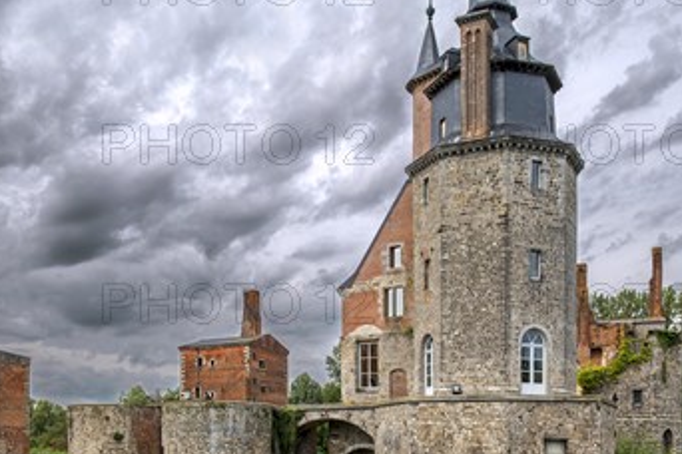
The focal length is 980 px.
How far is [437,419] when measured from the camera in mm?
27784

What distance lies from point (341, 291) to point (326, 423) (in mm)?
6188

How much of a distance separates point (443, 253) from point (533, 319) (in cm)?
324

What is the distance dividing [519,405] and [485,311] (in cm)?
311

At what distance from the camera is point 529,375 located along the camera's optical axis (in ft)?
94.8

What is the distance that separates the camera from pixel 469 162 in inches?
1171

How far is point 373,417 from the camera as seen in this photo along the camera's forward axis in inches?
1267

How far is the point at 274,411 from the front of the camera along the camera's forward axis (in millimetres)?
34441

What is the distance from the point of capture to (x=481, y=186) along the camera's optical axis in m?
29.5

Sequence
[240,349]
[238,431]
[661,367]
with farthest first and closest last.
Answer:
[240,349] > [661,367] > [238,431]

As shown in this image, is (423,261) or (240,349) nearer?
(423,261)

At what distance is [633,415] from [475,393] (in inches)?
531

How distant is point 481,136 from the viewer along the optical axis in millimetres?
29686

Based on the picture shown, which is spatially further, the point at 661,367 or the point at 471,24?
the point at 661,367

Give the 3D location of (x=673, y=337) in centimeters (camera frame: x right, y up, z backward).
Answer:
(1339, -446, -4032)

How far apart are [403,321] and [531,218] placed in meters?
8.16

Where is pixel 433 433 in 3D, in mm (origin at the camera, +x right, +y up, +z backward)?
(2592, -5788, -27791)

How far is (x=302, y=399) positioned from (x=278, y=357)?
71.0 feet

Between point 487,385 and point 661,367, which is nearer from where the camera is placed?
point 487,385

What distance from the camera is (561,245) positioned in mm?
29746

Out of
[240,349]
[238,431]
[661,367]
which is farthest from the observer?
[240,349]

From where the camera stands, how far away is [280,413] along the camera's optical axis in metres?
34.5

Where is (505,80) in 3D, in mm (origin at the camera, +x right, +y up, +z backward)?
(5079, 4538, -30392)
